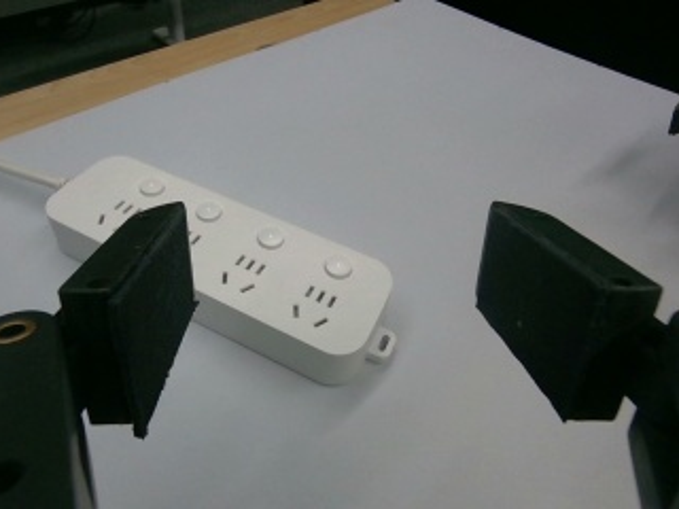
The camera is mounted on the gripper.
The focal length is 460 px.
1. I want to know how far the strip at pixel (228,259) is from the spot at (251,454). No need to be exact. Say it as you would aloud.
ten centimetres
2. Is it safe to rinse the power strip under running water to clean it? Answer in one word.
No
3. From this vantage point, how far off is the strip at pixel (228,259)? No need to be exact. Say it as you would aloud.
twenty-five centimetres
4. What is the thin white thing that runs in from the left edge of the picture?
A power cord
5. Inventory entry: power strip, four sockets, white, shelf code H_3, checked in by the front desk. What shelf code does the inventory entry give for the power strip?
The shelf code given is H_3.
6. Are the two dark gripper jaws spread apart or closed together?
The gripper jaws are spread apart.
